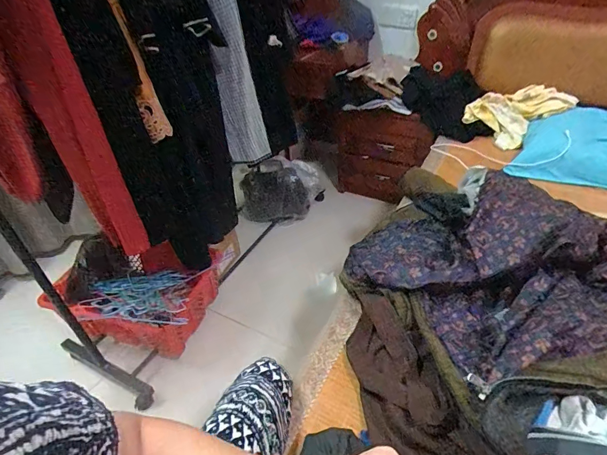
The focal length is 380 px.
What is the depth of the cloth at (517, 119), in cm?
143.9
